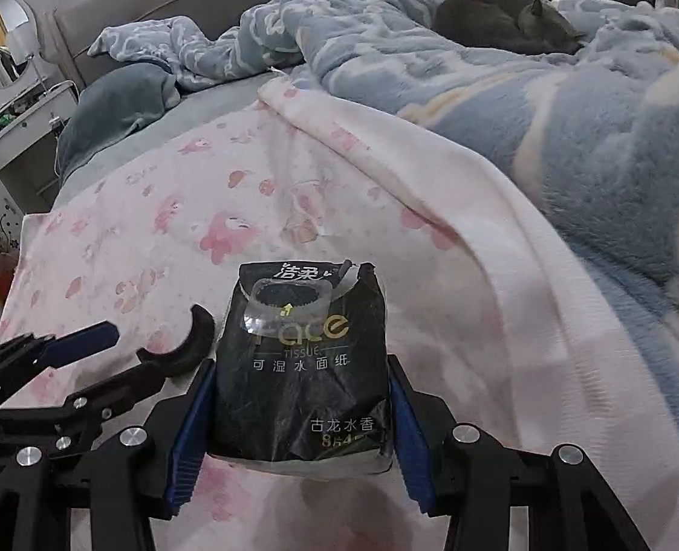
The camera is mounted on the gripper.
### Is the gap between the camera and the tissue pack at x=300, y=374 smaller than 19cm? (Y/N)
Y

### depth from camera for the spot at pixel x=245, y=376
(Unit: centimetres)
10.7cm

### Tell me how far into the scene the spot at pixel x=558, y=400 sits, measured from the camera. (Unit: centimetres)
10.7cm

